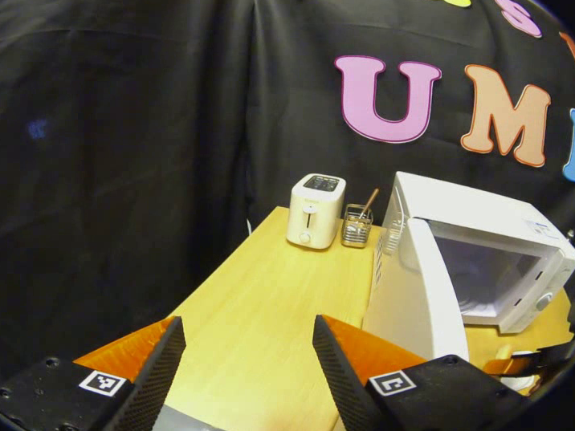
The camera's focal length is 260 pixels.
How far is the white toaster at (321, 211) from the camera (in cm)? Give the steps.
Real size: about 12.6 cm
Edge pixels: (289, 206), (339, 215)
Size in the image = sqrt((339 - 289)^2 + (215 - 206)^2) = 51 px
Distance from the camera = focal length * real size / size in the image = 260 * 12.6 / 51 = 64.2 cm
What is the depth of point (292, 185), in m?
0.84
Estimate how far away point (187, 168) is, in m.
0.62
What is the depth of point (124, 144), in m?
0.45
